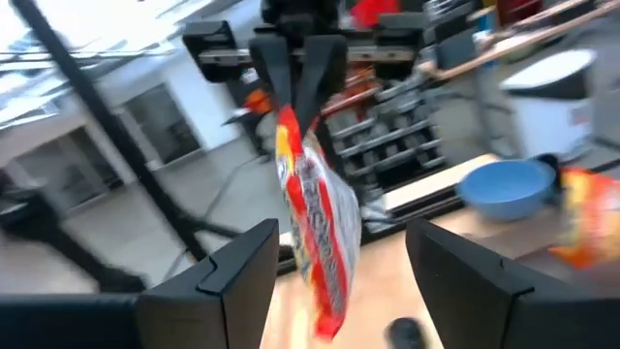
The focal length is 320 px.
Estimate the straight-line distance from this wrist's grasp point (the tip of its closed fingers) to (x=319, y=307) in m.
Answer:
0.103

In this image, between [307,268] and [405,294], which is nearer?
[307,268]

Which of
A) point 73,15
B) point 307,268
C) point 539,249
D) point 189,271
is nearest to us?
point 189,271

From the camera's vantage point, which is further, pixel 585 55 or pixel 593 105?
pixel 593 105

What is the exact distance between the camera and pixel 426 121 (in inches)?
88.48

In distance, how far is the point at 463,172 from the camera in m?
0.795

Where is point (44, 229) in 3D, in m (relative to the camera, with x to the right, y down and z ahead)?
(-0.570, 0.111, 0.660)

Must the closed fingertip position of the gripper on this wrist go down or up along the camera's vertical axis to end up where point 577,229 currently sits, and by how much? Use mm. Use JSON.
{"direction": "down", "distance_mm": 53}

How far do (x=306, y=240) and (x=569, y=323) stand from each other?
0.468 feet

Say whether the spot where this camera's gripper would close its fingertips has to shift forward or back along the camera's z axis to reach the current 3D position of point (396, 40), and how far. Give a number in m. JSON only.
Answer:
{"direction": "forward", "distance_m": 0.126}

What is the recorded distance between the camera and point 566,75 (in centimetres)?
169.2

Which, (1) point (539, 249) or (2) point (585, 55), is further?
(2) point (585, 55)

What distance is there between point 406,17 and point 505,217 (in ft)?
1.571

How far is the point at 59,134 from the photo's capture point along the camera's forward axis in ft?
15.080

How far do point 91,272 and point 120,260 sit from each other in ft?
10.435

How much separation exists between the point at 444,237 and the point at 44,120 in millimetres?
5957

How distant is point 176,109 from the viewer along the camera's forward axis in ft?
16.725

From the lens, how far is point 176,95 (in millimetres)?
5036

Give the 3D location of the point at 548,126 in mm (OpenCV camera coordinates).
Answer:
(1413, -300, 1844)

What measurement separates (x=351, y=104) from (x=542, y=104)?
1150mm

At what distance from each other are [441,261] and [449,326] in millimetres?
16

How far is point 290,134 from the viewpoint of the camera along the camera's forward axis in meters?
0.183

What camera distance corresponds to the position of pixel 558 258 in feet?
1.568

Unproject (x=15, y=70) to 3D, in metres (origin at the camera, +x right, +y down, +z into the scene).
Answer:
(-3.995, -1.437, 4.183)

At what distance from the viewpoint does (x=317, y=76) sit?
0.228 m

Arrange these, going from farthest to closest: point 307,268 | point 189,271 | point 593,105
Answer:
point 593,105, point 307,268, point 189,271

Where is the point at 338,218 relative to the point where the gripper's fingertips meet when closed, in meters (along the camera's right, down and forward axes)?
(0.006, 0.007, 0.084)
